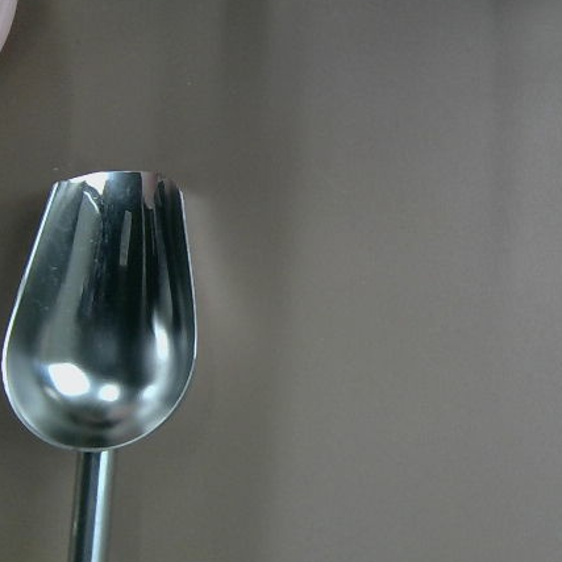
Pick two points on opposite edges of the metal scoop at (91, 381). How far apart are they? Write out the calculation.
Real size ~ 9.0 cm
Edge pixels: (3, 381), (190, 381)
Size in pixels = 190 - 3 = 187 px
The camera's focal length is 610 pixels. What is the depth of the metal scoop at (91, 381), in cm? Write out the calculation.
Distance from the camera = focal length * real size / size in pixels = 610 * 9.0 / 187 = 29.4 cm
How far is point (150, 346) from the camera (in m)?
0.320
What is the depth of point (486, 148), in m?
0.337
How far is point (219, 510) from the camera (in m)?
0.344
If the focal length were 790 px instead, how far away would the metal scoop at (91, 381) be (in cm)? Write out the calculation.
Distance from the camera = focal length * real size / size in pixels = 790 * 9.0 / 187 = 38.0 cm
